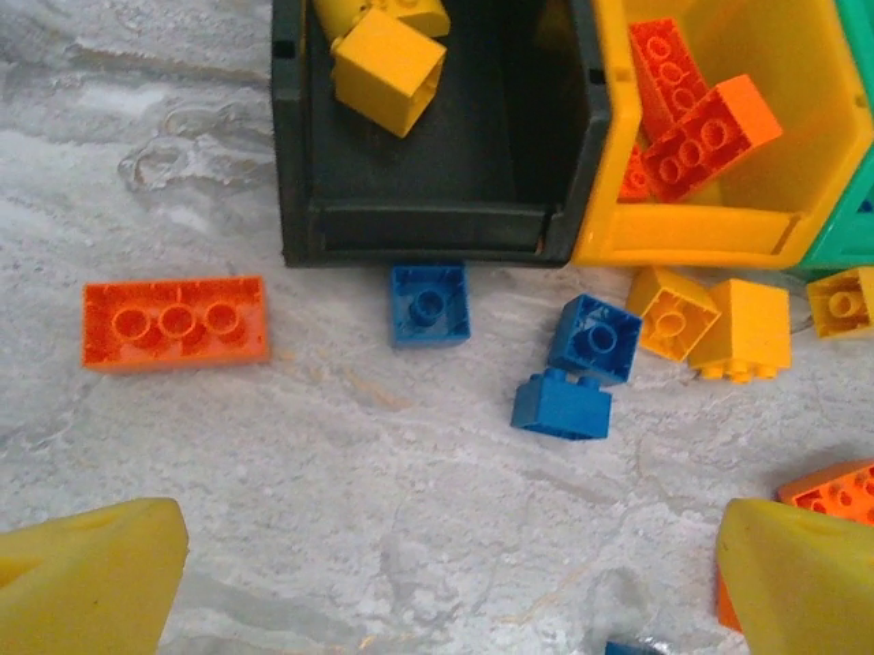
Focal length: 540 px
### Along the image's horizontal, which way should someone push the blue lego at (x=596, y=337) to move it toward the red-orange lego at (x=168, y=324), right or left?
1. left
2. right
1. left

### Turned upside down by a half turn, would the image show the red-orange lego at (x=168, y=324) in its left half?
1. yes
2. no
2. no

